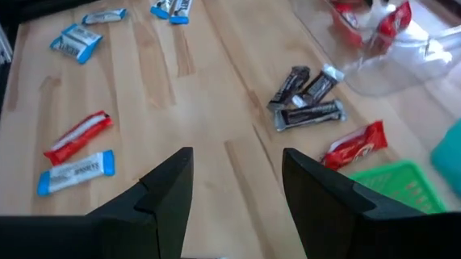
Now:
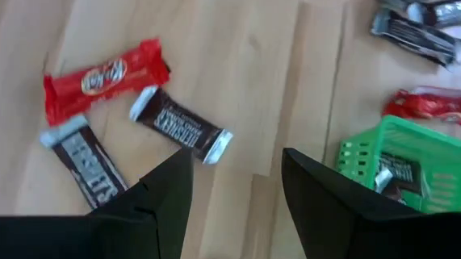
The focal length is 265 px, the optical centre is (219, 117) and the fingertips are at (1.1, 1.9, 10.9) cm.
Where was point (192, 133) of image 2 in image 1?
out of view
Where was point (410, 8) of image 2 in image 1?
[294, 100]
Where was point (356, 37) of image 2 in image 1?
[272, 139]
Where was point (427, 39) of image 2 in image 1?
[315, 112]
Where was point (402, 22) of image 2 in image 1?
[293, 113]
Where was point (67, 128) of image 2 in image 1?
out of view
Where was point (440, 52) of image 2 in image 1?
[329, 113]
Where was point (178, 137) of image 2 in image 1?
out of view
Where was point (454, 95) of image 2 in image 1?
[358, 134]
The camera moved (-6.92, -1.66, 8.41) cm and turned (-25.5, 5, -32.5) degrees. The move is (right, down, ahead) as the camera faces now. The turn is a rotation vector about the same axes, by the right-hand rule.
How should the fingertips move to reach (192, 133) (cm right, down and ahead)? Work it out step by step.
Match in image 1: out of view, so can't triangulate
Depth ≈ 19.7 cm
Right of the camera = (x - centre x) * depth / focal length = (192 - 219) * 19.7 / 265 = -2.0 cm
Down from the camera = (y - centre y) * depth / focal length = (133 - 117) * 19.7 / 265 = 1.2 cm
Offset = (right, down, depth) - fingertips = (-2.0, 1.2, 19.7) - (1.1, 1.9, 10.9) = (-3.1, -0.7, 8.8) cm
Would the fingertips close on that exact spot? no
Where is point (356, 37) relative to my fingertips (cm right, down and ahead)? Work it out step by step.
Match in image 1: (272, 139)
Lens distortion: small
Corrected for the turn = (272, 139) rotated by (25.5, -5, 32.5) degrees = (264, 44)
Parallax in x = 264 - 356 = -92 px
Pixels from centre = 264 - 219 = 45 px
Depth = (focal length * move right - pixels from centre * move ahead) / parallax = (265 * (-6.92) - 45 * 8.41) / (-92) = (-1833.8 - 378.45) / (-92) = -2212.25 / (-92) = 24.0 cm
Right of the camera ≈ 12.5 cm
Down from the camera ≈ -7.4 cm
Offset = (right, down, depth) - fingertips = (12.5, -7.4, 24.0) - (1.1, 1.9, 10.9) = (11.4, -9.3, 13.1) cm
Would the fingertips close on that exact spot? no
